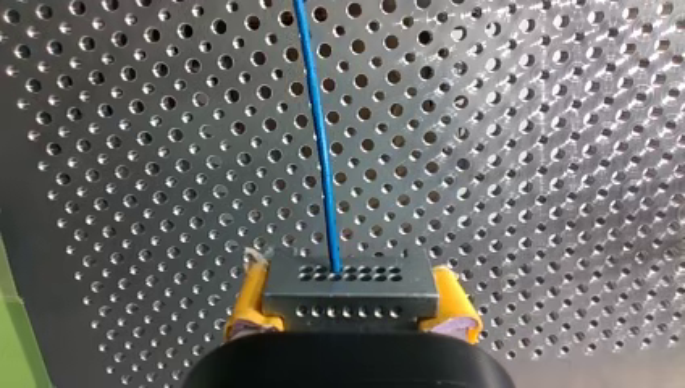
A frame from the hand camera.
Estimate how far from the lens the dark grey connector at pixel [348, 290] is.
114 mm
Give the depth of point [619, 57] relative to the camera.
282 mm
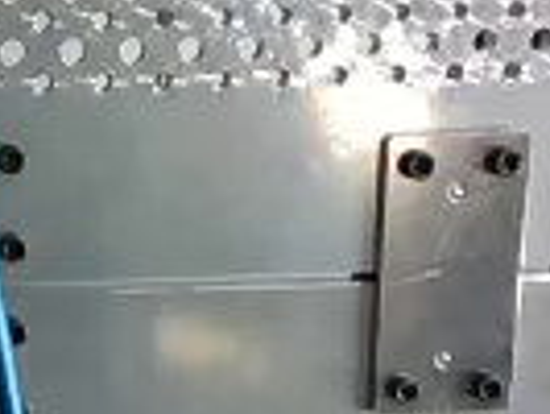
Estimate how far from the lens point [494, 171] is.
460 mm
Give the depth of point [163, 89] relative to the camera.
431 mm
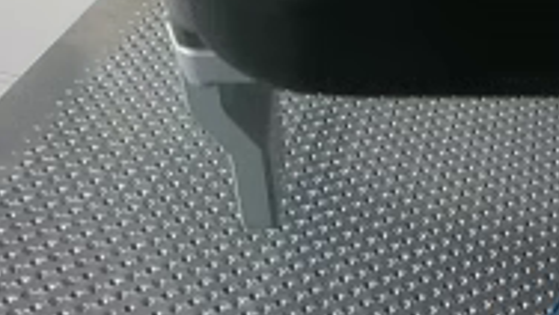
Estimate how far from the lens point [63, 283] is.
674 mm
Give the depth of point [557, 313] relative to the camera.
671 mm
